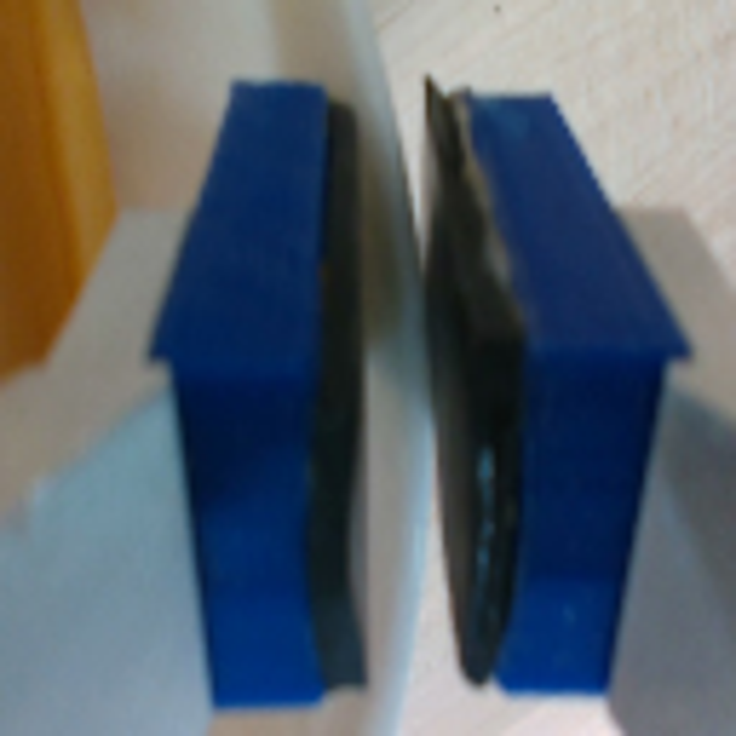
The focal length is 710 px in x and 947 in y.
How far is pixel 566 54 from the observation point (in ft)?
0.411

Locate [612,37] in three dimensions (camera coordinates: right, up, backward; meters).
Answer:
(0.043, 0.043, -0.126)

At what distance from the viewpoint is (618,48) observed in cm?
12.7

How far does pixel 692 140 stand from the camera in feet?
0.443

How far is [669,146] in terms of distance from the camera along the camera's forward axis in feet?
0.439

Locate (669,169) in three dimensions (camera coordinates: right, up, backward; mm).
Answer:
(57, 28, -135)

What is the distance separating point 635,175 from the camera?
5.30 inches

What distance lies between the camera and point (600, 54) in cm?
12.6

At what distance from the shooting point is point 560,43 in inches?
4.91

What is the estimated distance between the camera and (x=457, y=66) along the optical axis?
0.123 meters

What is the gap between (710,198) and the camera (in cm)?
14.1
